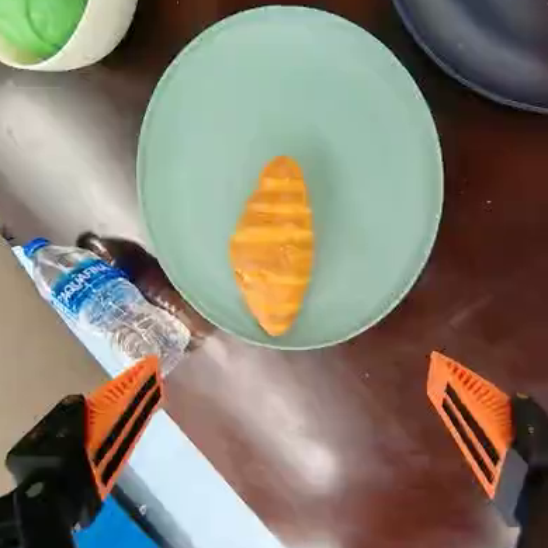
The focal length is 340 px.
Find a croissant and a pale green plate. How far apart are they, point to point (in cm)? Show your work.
Croissant: pixel (276, 245), depth ~ 24.7 cm
Pale green plate: pixel (380, 183), depth ~ 24.5 cm
Difference across the image ~ 8.8 cm
Depth difference = 24.7 - 24.5 = 0.2 cm
Straight-line distance = sqrt(difference across the image**2 + depth difference**2) = sqrt(8.8**2 + 0.2**2) = 8.8 cm
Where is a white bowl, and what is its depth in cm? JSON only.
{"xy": [120, 3], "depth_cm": 24.7}
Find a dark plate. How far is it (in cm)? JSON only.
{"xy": [479, 59], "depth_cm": 19.9}
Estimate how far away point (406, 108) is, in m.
0.218
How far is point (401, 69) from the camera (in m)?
0.210
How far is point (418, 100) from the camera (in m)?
0.213
